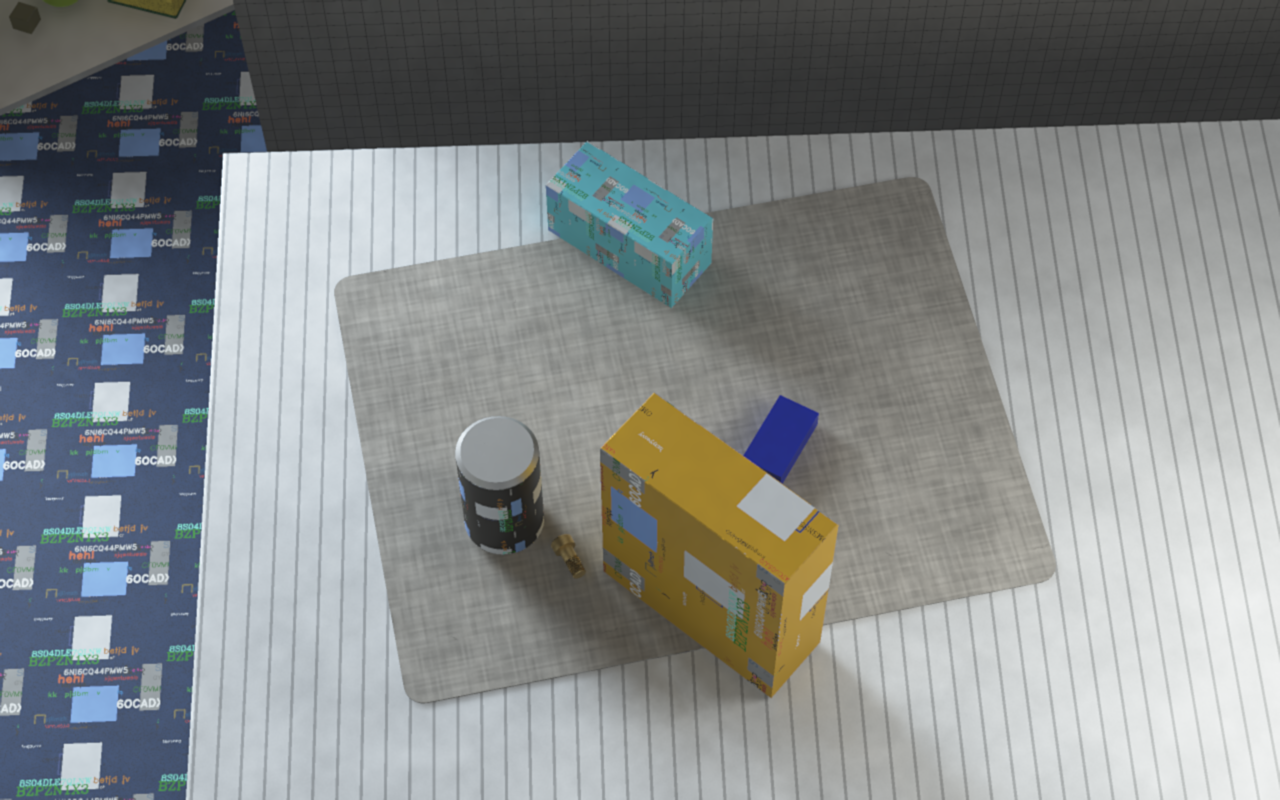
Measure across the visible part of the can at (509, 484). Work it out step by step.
Real size ~ 6.4 cm
Opposite edges: (460, 489), (541, 481)
Apparent size = sqrt((541 - 460)**2 + (489 - 481)**2) = 81 px
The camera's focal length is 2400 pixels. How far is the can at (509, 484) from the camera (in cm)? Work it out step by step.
Depth = focal length * real size / apparent size = 2400 * 6.4 / 81 = 189.6 cm
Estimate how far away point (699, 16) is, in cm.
240.1
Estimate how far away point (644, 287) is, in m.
2.104
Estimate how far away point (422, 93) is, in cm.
249.1
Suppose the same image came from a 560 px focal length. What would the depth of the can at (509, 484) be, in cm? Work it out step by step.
Depth = focal length * real size / apparent size = 560 * 6.4 / 81 = 44.2 cm
